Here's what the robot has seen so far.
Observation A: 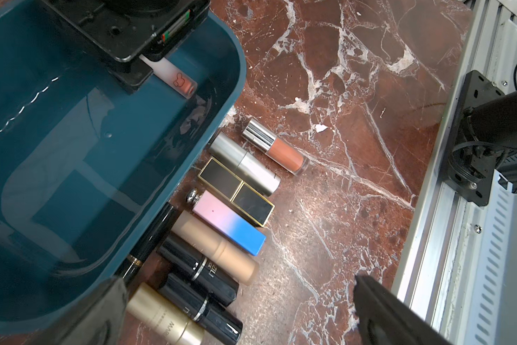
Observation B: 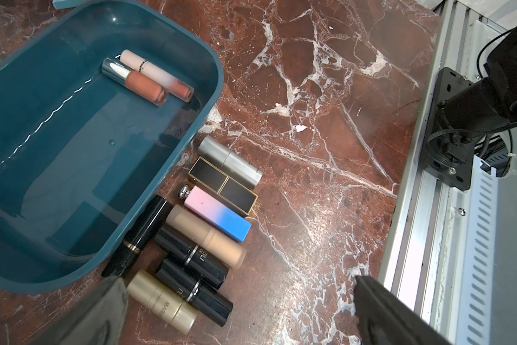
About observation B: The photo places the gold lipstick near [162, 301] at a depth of 20 cm.
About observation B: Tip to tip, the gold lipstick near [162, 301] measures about 6 cm.
